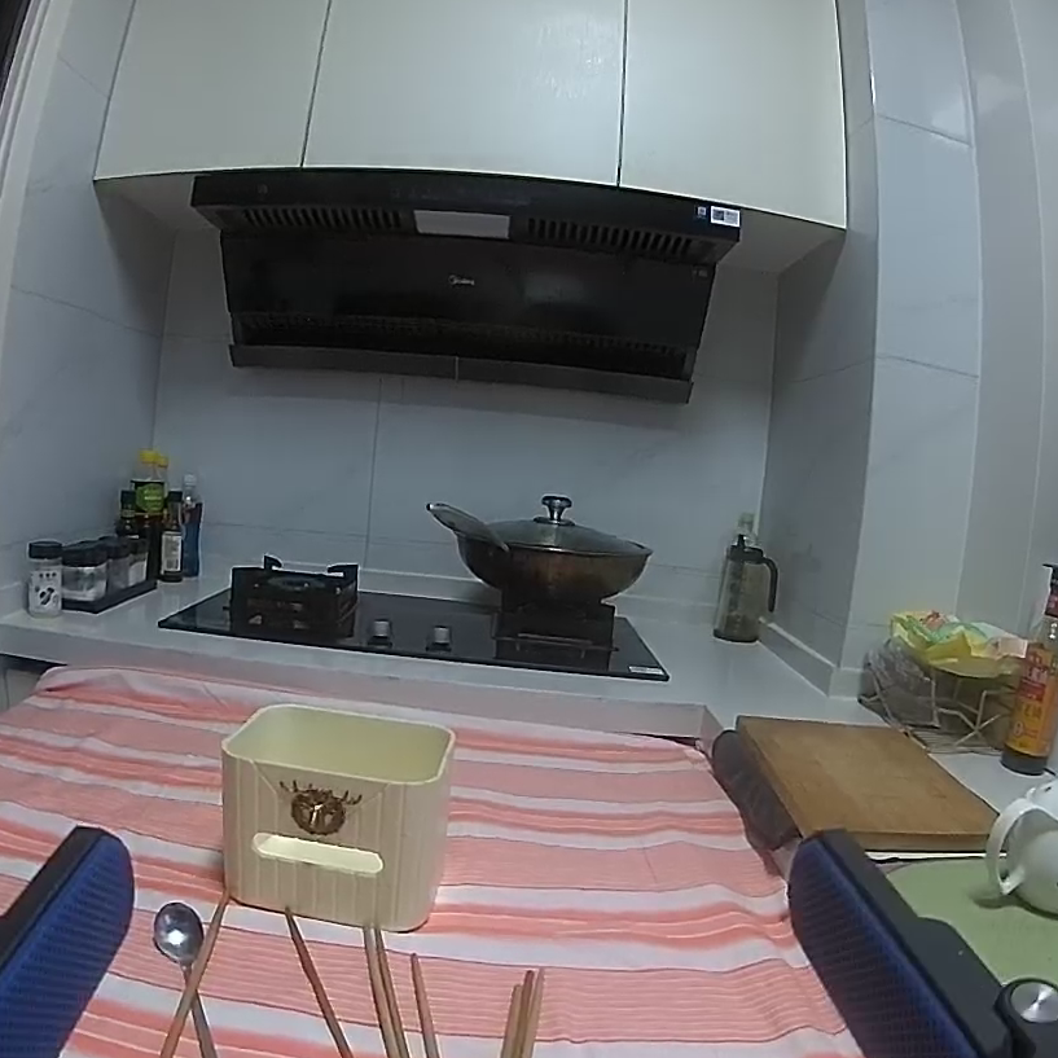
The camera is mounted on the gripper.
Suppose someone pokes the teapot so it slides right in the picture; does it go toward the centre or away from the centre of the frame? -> away from the centre
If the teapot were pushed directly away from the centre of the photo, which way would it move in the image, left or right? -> right
